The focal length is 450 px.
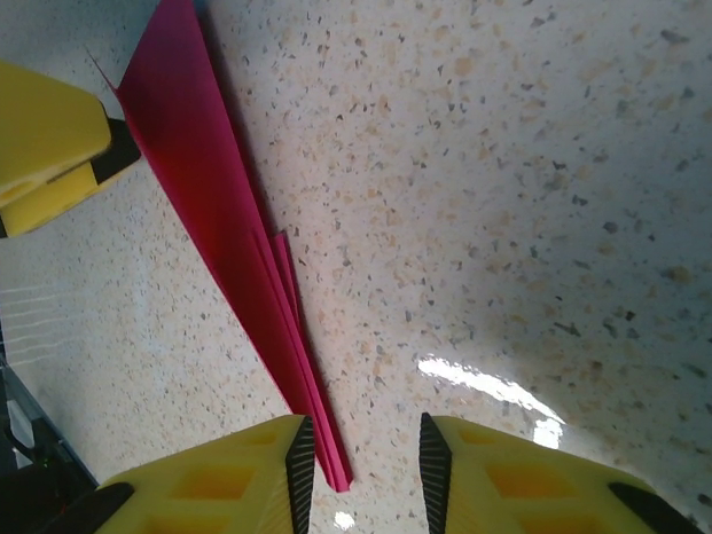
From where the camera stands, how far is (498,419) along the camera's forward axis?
0.356 ft

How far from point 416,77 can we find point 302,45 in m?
0.046

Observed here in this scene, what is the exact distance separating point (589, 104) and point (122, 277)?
0.264 m

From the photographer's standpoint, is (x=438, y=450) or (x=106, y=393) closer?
(x=438, y=450)

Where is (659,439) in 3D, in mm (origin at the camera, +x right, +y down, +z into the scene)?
(59, 33, 85)

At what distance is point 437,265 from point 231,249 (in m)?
0.093

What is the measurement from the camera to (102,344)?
31.4cm

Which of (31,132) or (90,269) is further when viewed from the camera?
(90,269)

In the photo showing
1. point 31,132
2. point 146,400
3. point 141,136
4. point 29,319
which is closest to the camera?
point 31,132

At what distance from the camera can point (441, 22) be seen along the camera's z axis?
10.4cm

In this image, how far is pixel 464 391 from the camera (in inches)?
4.49

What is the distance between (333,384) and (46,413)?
0.482 meters

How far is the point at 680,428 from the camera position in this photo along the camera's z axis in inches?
3.24

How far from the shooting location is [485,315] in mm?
107

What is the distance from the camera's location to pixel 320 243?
14.4 centimetres

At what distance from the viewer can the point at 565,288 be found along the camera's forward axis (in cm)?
9.3

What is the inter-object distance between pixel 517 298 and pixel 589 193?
2.7 cm

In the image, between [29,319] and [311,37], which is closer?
[311,37]

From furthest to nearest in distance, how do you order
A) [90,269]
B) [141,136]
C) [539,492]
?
[90,269] > [141,136] > [539,492]

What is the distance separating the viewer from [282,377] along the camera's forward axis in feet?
0.539

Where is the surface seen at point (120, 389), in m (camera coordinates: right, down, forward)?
(-0.157, 0.082, 0.299)

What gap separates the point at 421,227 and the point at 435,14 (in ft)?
0.166

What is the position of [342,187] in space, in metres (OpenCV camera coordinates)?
(-0.004, -0.024, 0.134)
